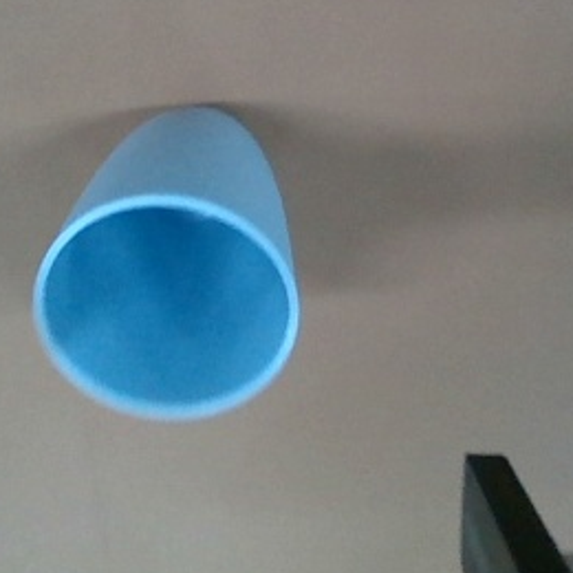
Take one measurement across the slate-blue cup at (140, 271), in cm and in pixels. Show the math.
Physical size ≈ 7.8 cm
Endpoints: (36, 289), (288, 247)
Size in pixels = √((288 - 36)² + (289 - 247)²) = 255 px
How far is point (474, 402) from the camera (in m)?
0.406
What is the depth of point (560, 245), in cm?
36.8
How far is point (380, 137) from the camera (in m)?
0.346
